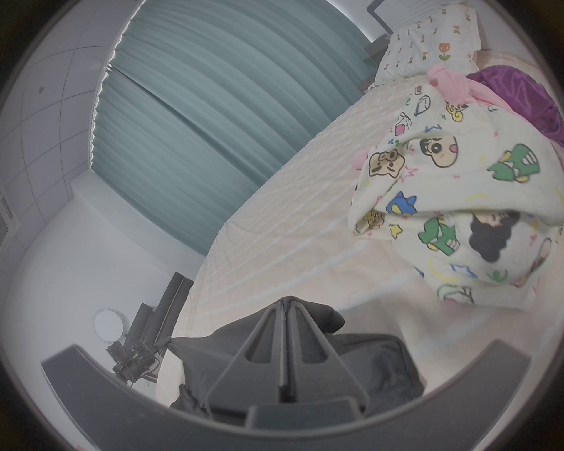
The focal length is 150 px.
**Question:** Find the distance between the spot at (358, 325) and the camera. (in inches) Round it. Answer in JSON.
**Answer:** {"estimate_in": 6}

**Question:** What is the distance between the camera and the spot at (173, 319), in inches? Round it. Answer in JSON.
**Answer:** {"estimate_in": 60}

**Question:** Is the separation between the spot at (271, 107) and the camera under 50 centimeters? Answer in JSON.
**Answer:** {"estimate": false}

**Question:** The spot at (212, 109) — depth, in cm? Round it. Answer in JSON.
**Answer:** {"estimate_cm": 105}

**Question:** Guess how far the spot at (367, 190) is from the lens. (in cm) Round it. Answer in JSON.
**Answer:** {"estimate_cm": 18}

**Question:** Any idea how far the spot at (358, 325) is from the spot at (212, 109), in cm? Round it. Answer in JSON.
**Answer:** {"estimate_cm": 160}

